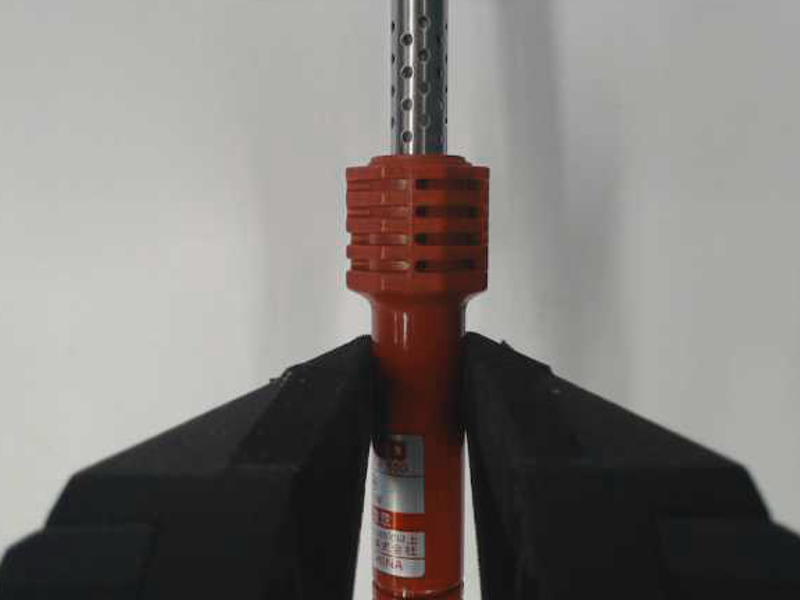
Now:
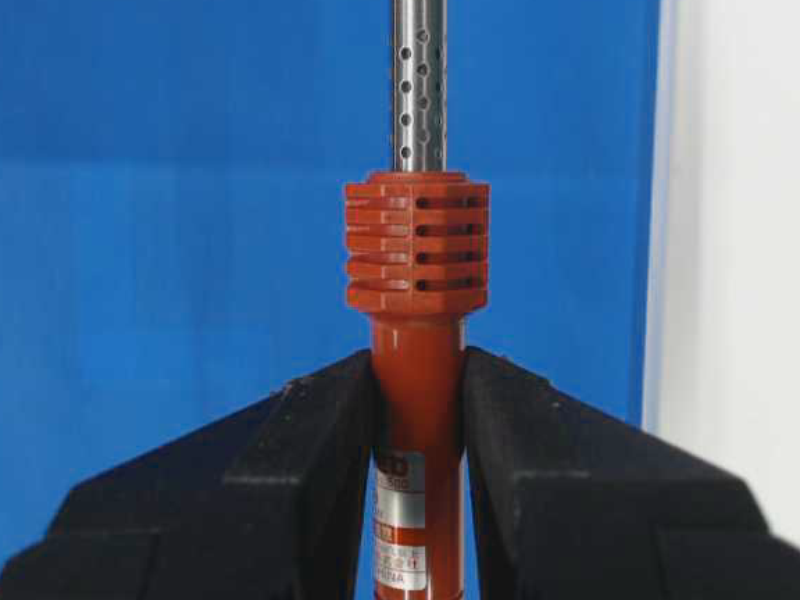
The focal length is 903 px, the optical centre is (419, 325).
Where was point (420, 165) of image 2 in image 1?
moved
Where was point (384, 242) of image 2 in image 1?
moved
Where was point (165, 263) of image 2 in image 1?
out of view
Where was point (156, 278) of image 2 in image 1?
out of view
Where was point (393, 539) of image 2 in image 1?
moved
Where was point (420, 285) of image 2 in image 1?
moved
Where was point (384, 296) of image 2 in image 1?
moved
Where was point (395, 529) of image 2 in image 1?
moved
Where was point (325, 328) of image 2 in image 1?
out of view
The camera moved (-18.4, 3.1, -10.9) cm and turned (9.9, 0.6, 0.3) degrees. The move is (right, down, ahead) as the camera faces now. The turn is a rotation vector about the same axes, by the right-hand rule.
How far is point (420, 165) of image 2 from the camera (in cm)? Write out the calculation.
In image 1: it moved, so can't triangulate
Depth ≈ 14.9 cm
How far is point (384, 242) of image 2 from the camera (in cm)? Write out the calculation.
In image 1: it moved, so can't triangulate
Depth ≈ 14.5 cm
